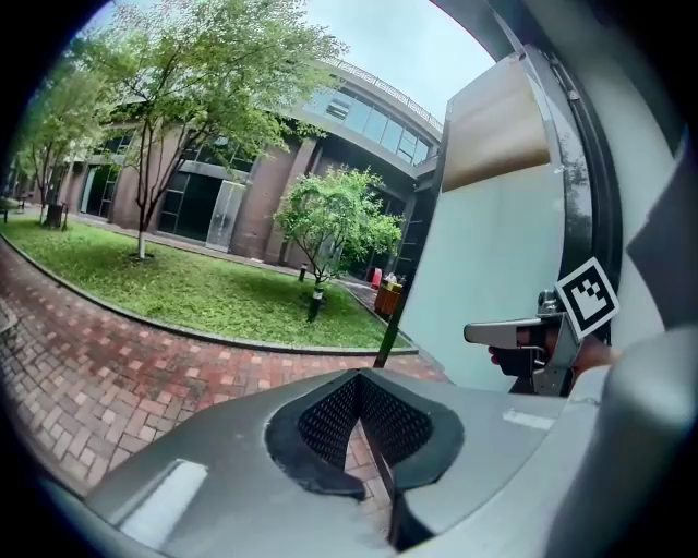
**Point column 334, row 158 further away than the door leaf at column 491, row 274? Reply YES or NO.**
YES

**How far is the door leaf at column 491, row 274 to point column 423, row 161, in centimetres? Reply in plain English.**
In the real scene, the door leaf at column 491, row 274 and point column 423, row 161 are separated by 808.2 cm, point to point.

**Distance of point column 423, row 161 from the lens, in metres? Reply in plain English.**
Point column 423, row 161 sits 5.999 m from the camera.

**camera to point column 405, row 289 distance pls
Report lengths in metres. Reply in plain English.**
The distance between the lens and point column 405, row 289 is 0.876 m.

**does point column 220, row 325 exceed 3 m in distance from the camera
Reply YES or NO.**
NO

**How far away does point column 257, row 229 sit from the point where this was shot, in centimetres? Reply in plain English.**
Looking through the camera, point column 257, row 229 is about 542.2 cm away.

